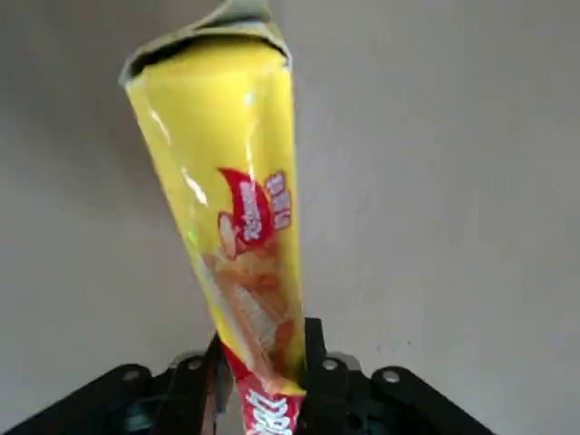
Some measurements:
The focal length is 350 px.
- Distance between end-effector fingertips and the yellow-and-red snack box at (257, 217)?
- ~91 millimeters
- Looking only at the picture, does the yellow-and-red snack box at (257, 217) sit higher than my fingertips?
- yes
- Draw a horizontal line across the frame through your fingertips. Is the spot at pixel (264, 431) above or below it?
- below
